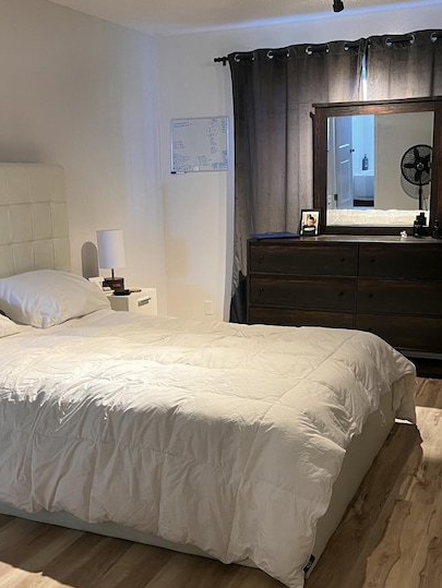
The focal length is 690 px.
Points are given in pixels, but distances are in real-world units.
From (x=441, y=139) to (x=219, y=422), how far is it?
3224 millimetres

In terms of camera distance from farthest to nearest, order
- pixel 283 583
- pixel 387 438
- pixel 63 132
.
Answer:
pixel 63 132
pixel 387 438
pixel 283 583

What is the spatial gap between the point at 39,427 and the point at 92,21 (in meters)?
3.24

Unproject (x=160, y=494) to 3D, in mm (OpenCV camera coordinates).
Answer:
(-218, 730, 2467)

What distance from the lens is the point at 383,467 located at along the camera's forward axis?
3317mm

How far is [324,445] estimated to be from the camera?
7.55ft

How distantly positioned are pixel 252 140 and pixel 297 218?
0.70m

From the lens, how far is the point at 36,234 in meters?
4.17

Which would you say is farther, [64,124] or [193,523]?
[64,124]

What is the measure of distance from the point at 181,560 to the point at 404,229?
3198mm

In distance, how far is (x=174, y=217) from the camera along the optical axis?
5.86 meters

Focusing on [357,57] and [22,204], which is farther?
[357,57]

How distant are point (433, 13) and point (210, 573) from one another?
4055 mm

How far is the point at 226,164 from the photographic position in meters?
5.63

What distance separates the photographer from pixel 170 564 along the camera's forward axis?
249 centimetres

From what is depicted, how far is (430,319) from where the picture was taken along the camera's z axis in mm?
4616

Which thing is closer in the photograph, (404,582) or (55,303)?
(404,582)

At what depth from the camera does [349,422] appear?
262cm

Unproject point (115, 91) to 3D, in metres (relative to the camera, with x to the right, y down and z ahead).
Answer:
(-0.78, -1.48, 5.16)

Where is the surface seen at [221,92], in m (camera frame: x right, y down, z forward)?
(0.00, -1.58, 5.57)

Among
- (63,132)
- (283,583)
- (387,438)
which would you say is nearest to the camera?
(283,583)

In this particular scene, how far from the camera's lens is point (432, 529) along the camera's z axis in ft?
8.97

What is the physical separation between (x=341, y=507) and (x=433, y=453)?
0.95m
